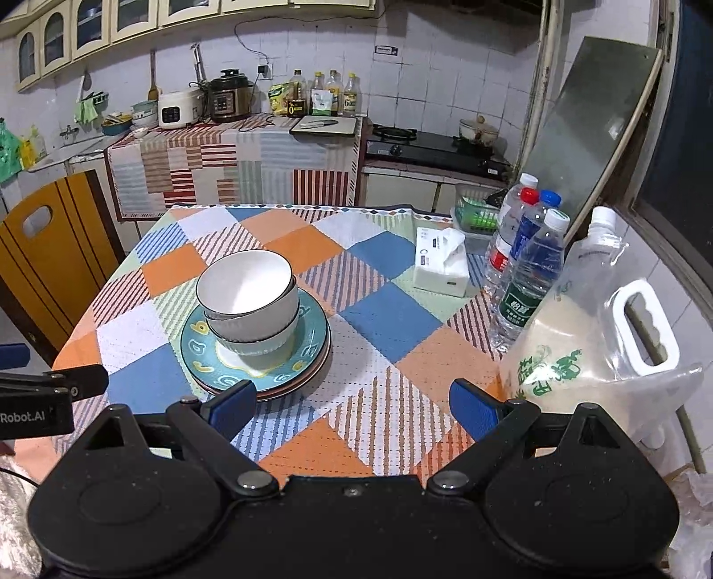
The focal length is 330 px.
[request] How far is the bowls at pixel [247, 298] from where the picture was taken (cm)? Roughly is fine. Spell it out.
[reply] thirty-nine centimetres
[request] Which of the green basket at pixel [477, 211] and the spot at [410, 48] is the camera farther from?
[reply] the spot at [410, 48]
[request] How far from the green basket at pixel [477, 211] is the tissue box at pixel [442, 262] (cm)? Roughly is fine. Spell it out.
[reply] fifteen centimetres
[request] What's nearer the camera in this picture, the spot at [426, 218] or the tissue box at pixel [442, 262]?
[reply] the tissue box at pixel [442, 262]
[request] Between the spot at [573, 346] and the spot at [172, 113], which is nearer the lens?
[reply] the spot at [573, 346]
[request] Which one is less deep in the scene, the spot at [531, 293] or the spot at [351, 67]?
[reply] the spot at [531, 293]
